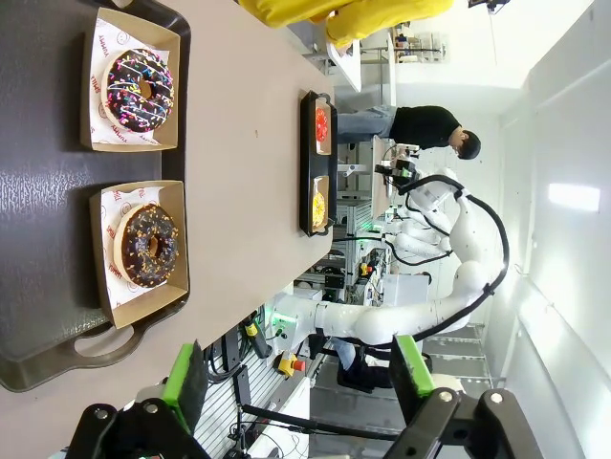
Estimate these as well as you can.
[INFO] greater camera distance (the dark tray at (38, 192), pixel (387, 319)): Pixel (387, 319)
[INFO] pixel (88, 350) distance from viewpoint: 30.2 centimetres
[INFO] depth at pixel (596, 245): 180.5 centimetres
[INFO] nearer to lens (pixel (329, 408) / pixel (94, 117)): Pixel (94, 117)
[INFO] distance camera to pixel (203, 124): 48.4 centimetres
[INFO] pixel (133, 169) distance from lens: 36.1 centimetres
